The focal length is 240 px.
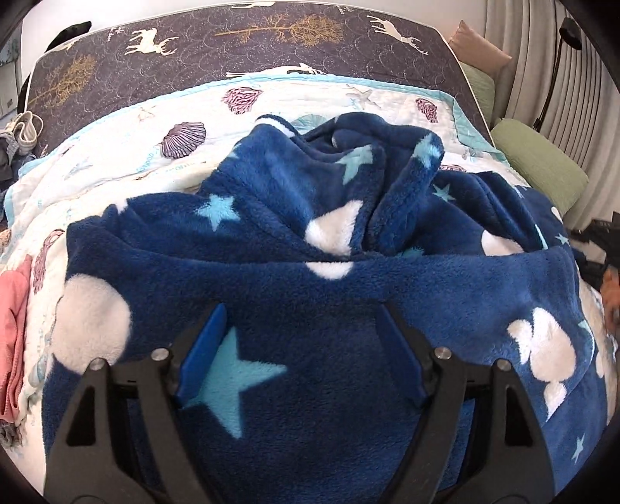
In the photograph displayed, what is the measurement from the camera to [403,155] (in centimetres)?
13.4

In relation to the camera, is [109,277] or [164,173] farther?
[164,173]

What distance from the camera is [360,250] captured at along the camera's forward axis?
0.130m

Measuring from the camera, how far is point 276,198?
0.148m

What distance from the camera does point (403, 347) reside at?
0.077 metres

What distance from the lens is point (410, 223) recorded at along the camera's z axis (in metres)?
0.149

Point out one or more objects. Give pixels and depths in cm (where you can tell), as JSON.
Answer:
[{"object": "dark headboard", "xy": [233, 43]}, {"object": "quilt", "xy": [116, 155], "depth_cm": 37.5}, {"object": "pink folded cloth", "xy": [14, 341]}, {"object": "fleece", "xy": [310, 240], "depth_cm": 13.6}]

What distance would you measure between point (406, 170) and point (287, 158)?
0.087 m

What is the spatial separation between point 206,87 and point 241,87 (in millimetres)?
97

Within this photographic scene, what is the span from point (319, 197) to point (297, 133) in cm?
9.3

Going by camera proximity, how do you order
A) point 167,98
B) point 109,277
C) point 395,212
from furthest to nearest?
point 167,98, point 395,212, point 109,277

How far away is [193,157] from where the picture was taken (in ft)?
1.291

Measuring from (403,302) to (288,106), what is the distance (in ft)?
1.620

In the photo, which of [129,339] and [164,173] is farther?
[164,173]

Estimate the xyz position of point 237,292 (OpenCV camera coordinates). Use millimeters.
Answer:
(-29, 21, 105)

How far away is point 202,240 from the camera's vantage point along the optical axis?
0.128 m

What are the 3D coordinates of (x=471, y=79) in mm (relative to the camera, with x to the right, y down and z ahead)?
(797, -772, 679)

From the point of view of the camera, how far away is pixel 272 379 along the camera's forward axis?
8.4 centimetres
